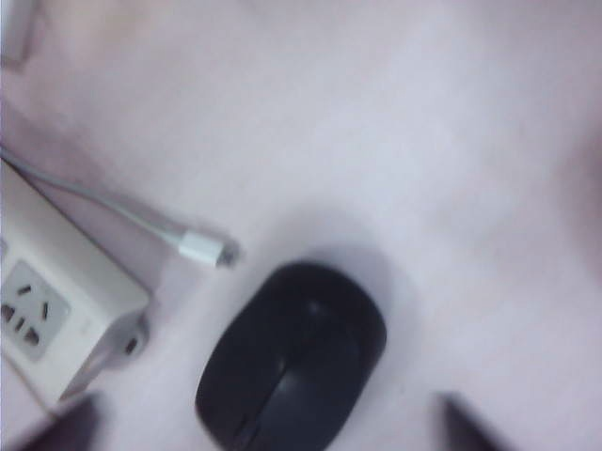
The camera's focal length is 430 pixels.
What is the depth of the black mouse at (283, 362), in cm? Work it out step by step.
Actual size: about 5.9 cm
Edge pixels: (226, 331), (356, 402)
Size in pixels = sqrt((356 - 226)^2 + (402 - 331)^2) = 148 px
Distance = focal length * actual size / size in pixels = 430 * 5.9 / 148 = 17.1 cm
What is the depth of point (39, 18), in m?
0.223
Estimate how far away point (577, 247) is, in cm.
16.8
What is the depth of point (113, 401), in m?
0.226
